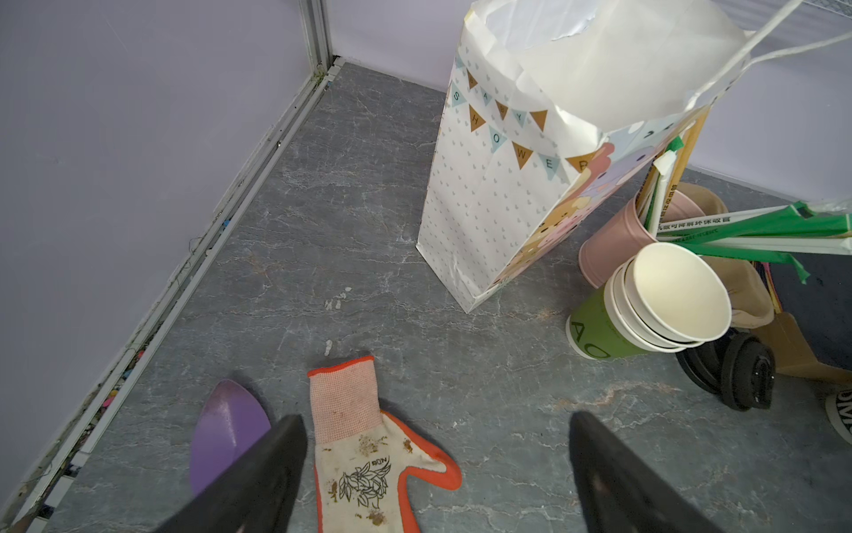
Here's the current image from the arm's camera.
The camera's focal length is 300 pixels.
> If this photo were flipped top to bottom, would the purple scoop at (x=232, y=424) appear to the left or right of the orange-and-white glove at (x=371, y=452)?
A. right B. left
B.
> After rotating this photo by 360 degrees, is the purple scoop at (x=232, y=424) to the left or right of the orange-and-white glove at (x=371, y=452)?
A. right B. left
B.
